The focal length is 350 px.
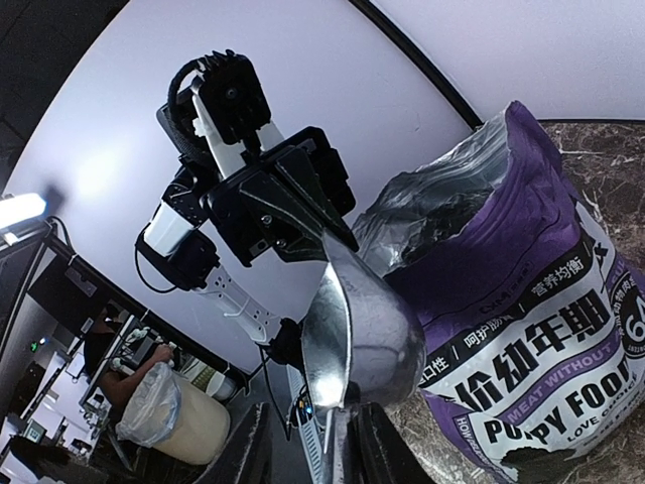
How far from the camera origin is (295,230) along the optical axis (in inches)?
8.87

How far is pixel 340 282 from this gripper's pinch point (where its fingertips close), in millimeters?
46

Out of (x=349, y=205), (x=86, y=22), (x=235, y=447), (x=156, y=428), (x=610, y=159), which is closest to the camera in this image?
(x=235, y=447)

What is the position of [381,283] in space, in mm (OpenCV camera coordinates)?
(25, 15, 122)

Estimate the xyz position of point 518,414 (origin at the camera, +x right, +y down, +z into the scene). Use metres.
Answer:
(0.128, 0.107, 0.171)

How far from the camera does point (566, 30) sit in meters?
0.399

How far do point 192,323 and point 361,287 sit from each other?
2.870 feet

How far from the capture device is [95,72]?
0.676 meters

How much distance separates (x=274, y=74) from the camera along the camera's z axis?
78.1 cm

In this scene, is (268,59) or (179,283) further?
(268,59)

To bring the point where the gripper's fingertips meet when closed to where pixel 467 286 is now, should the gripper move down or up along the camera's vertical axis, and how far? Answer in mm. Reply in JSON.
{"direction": "up", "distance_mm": 30}

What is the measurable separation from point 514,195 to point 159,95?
826 mm

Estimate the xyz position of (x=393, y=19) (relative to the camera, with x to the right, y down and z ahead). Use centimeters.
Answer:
(21.2, -58.8, 76.5)

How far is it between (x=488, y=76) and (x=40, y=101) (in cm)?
367.4

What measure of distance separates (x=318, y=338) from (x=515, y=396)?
0.427ft

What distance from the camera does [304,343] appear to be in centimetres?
17.4

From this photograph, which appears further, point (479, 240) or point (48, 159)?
point (48, 159)

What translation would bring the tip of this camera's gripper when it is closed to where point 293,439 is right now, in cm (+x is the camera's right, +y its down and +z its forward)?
(-3.9, 34.4, 52.8)

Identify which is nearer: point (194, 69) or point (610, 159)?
point (194, 69)

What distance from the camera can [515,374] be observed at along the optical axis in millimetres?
175

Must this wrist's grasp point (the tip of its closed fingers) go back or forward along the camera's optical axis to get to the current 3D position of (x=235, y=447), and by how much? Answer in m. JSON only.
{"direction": "back", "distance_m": 0.025}

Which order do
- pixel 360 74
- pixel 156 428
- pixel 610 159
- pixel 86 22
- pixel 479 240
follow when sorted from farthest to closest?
pixel 86 22 > pixel 360 74 > pixel 156 428 > pixel 610 159 > pixel 479 240

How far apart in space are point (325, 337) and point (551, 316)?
0.131 meters

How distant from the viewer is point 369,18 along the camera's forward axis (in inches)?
30.90

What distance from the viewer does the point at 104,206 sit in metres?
0.767

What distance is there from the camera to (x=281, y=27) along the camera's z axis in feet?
2.474

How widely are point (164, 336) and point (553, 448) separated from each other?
91.2cm
